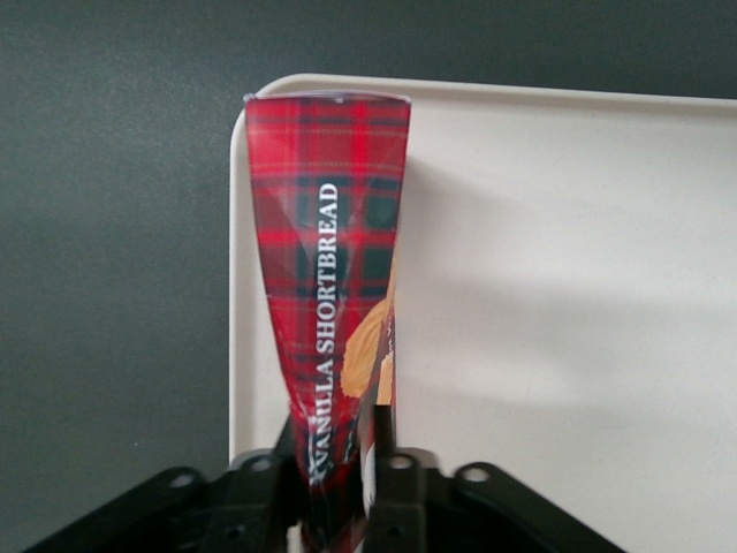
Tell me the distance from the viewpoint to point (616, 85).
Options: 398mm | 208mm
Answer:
208mm
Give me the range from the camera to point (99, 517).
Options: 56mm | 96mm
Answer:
96mm
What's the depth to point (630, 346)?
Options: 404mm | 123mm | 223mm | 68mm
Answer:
223mm
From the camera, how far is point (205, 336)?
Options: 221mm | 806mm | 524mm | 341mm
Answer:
221mm
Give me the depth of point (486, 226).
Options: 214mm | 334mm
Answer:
214mm
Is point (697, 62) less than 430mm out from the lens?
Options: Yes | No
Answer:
Yes
